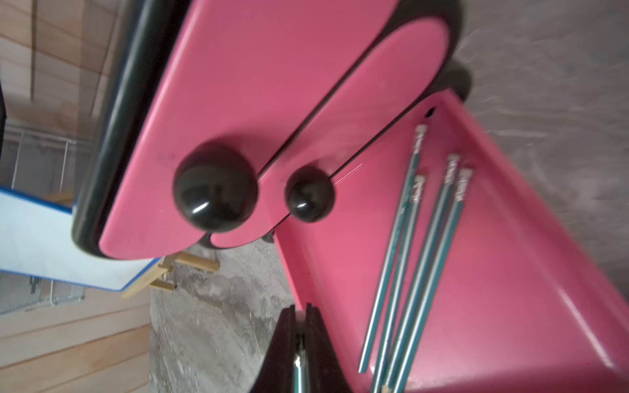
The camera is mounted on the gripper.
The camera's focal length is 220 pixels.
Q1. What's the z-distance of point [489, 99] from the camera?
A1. ~15.3 centimeters

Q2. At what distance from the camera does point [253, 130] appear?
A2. ~8.5 centimeters

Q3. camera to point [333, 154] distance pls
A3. ~12.7 centimeters

